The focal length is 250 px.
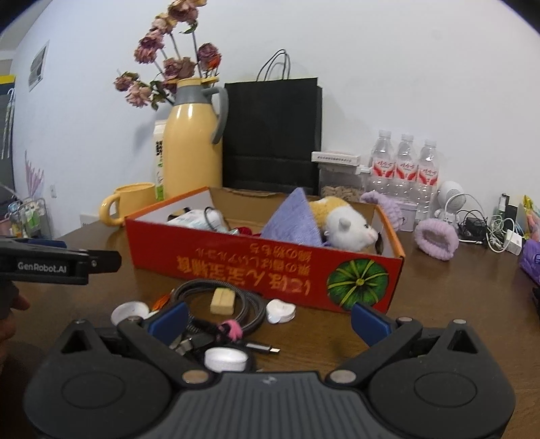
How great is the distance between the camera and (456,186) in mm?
488

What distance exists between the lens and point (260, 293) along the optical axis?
259mm

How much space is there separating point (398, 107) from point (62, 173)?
1628mm

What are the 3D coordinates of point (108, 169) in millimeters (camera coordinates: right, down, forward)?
(-712, -324, 898)

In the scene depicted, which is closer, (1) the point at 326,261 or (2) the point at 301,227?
(1) the point at 326,261

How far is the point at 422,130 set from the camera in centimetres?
51.5

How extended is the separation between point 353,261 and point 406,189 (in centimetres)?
44.6

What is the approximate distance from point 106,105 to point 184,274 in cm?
101.8

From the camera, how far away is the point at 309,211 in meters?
0.300

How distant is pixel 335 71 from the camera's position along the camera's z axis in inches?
20.95

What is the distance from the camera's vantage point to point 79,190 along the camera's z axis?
1015 mm

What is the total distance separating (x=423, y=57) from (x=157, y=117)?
861 mm

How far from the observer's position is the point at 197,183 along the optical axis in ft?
1.633

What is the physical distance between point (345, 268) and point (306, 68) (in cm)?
59.6

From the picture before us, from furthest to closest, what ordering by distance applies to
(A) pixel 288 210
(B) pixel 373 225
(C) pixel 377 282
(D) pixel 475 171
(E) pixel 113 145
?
1. (E) pixel 113 145
2. (D) pixel 475 171
3. (B) pixel 373 225
4. (A) pixel 288 210
5. (C) pixel 377 282

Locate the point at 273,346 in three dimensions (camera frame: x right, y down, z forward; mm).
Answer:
(2, 82, 189)

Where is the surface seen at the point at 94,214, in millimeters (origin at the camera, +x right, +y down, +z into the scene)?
(-879, -147, 1024)

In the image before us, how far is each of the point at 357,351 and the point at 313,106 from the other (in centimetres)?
49.1

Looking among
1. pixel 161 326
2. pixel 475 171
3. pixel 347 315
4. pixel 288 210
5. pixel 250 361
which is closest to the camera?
pixel 161 326

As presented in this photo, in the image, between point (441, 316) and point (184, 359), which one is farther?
point (441, 316)

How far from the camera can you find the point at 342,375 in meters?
0.057

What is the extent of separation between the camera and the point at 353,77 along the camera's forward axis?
524 millimetres

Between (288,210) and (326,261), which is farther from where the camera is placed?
(288,210)
